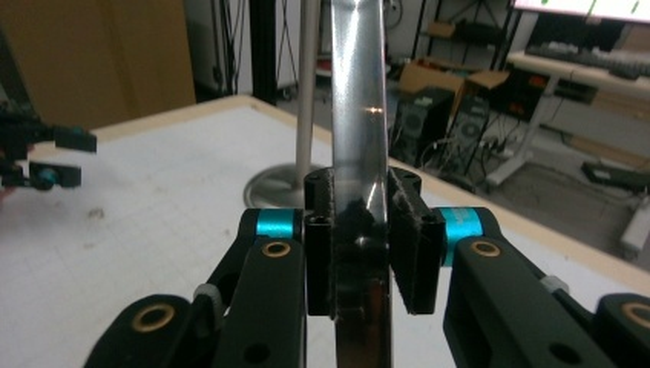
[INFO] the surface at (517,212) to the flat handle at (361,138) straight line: 1.750m
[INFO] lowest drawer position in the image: not in frame
